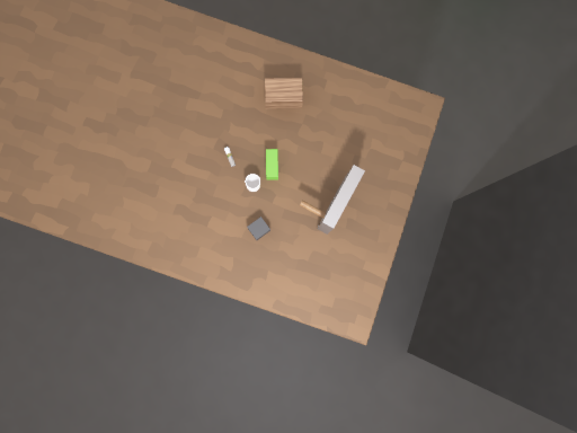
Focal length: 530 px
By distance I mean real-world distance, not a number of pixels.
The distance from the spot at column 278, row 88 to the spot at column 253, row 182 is 21 centimeters.
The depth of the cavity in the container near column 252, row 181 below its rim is 3 centimeters.
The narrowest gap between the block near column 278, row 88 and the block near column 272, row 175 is 10 centimeters.
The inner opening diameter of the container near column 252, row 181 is 3 centimeters.
